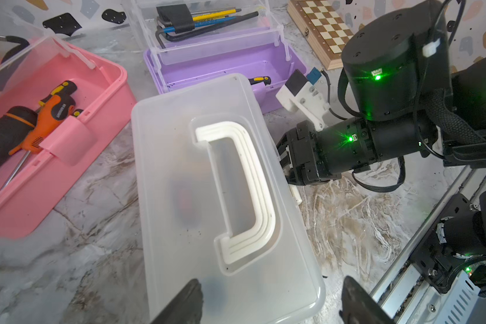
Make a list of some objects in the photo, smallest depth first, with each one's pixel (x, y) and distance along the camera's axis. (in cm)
- orange power drill: [60, 106]; 31.6 cm
- purple plastic bin: [269, 60]; 46.7 cm

